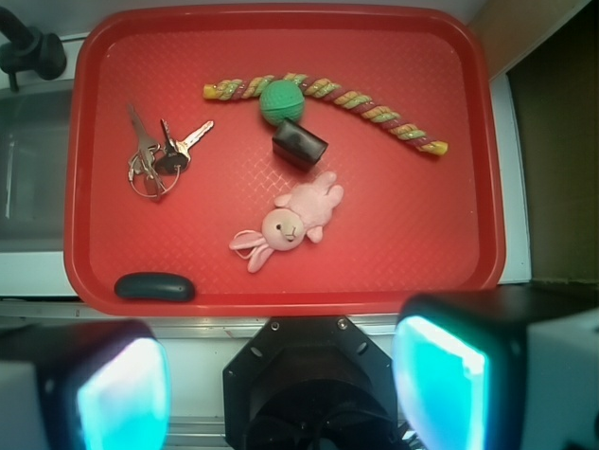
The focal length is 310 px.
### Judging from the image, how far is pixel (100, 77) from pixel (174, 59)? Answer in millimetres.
They're about 77 mm apart.

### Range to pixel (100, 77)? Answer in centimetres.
The camera is 28.9 cm from pixel (100, 77).

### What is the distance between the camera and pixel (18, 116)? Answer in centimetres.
29.3 cm from the camera.

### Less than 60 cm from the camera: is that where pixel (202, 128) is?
Yep.

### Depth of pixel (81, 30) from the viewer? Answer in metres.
Approximately 0.298 m.

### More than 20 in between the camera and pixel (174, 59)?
Nope.

